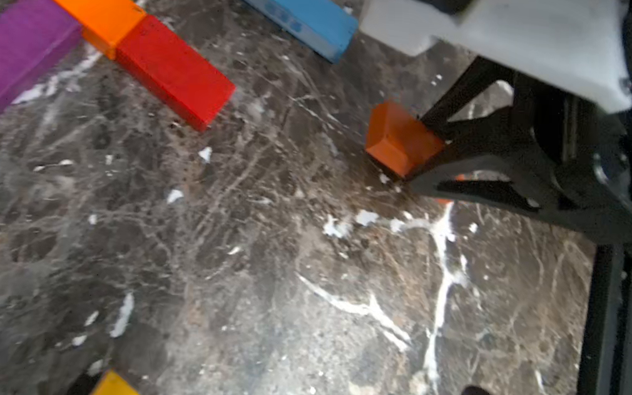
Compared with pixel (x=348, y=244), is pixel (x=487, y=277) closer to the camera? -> no
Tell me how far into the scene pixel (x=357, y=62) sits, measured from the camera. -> 28.6 centimetres
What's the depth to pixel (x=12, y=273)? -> 16.4 centimetres
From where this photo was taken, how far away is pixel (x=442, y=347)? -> 25.7 centimetres
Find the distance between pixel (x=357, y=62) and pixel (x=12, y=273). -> 23.0 centimetres
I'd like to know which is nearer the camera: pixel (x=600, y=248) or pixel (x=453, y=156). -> pixel (x=453, y=156)
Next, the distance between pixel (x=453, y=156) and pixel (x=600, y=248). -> 19.9 centimetres
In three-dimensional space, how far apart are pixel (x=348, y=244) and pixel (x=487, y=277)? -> 9.6 centimetres
